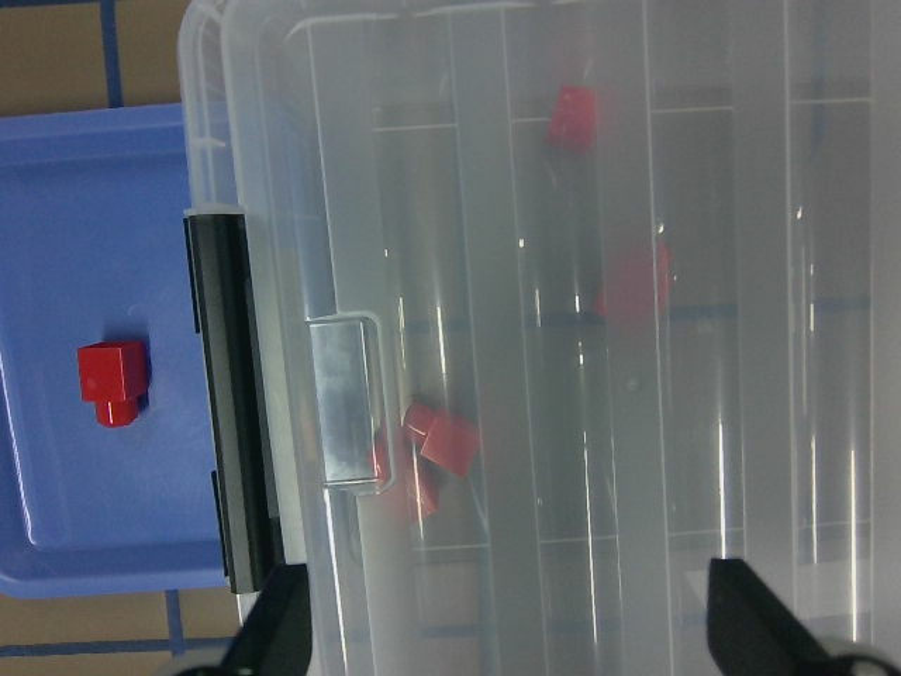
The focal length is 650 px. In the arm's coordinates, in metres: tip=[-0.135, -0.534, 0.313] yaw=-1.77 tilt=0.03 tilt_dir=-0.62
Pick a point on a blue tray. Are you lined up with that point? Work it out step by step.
Blue tray: at (107, 510)
Spot straight below the gripper: (470, 382)
Offset right in the image ≈ -0.270 m
Offset up in the image ≈ -0.090 m
Image right, in the arm's axes = (cos(yaw), sin(yaw)) = (cos(-1.77), sin(-1.77)) = (-0.198, -0.980)
Image up, in the arm's axes = (-sin(yaw), cos(yaw)) = (0.980, -0.198)
Move = offset right × image right + offset up × image up = -0.270 × (-0.198, -0.980) + (-0.090) × (0.980, -0.198) = (-0.035, 0.282) m
Target = tip + move = (-0.135, -0.534) + (-0.035, 0.282) = (-0.170, -0.252) m
Length of the move = √((-0.035)² + 0.282²) = 0.284 m
Lined up (within 0.02 m)? 0.284 ≥ 0.02, so no
